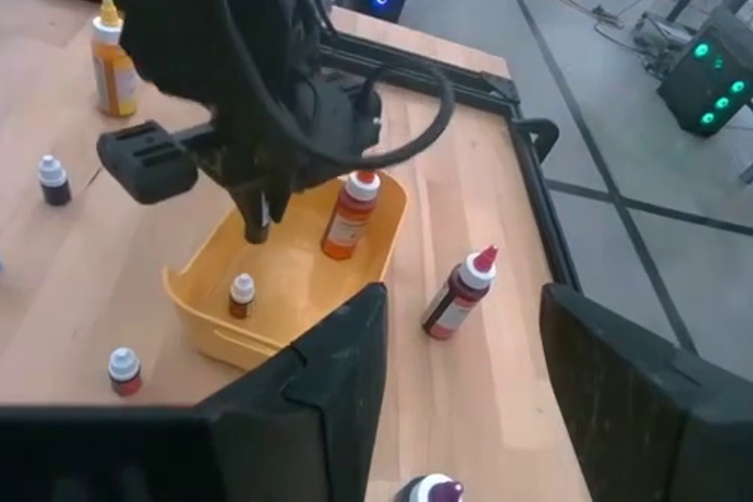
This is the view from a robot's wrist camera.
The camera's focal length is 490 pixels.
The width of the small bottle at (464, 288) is 31 millimeters.
